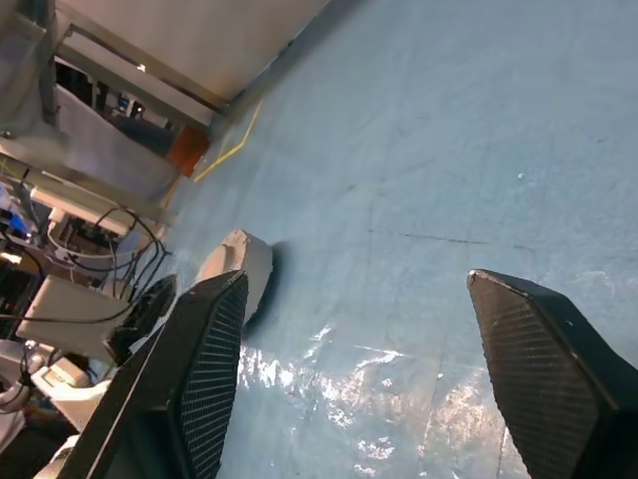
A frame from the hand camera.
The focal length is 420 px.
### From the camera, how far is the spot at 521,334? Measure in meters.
~0.080 meters

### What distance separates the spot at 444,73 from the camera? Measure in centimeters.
~28.7 centimeters

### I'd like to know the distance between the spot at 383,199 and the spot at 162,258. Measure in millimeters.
~635 millimeters

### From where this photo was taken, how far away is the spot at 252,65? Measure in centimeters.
~78.5 centimeters

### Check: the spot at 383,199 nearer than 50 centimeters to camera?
Yes

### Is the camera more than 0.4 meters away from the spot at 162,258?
Yes

